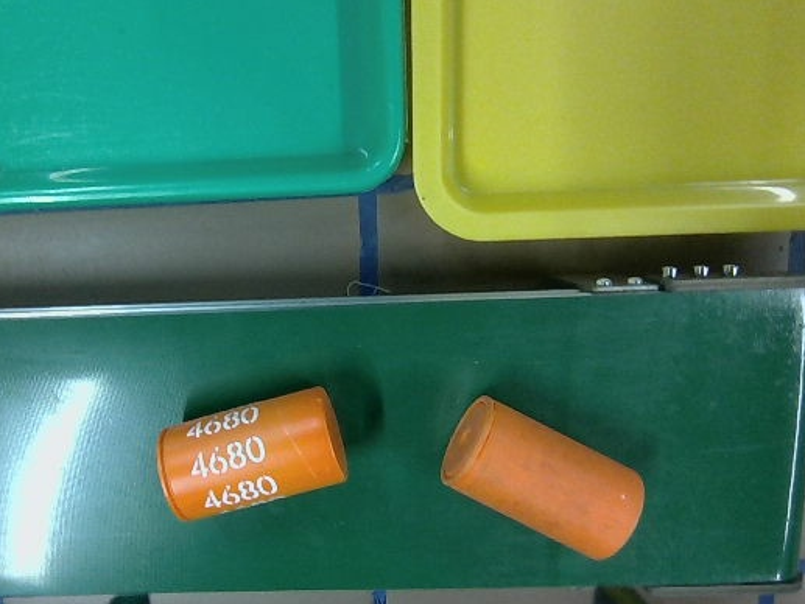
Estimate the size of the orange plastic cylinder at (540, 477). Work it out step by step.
Real size: about 8.8 cm
Endpoints: (454, 434), (636, 526)
Size in pixels = sqrt((636 - 454)^2 + (526 - 434)^2) = 204 px
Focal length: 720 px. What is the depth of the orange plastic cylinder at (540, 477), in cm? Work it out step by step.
Depth = focal length * real size / size in pixels = 720 * 8.8 / 204 = 31.1 cm
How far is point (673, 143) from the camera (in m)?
0.387
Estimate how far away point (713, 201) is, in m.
0.375
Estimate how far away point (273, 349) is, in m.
0.352
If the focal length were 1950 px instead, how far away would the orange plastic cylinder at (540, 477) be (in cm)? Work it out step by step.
Depth = focal length * real size / size in pixels = 1950 * 8.8 / 204 = 84.1 cm
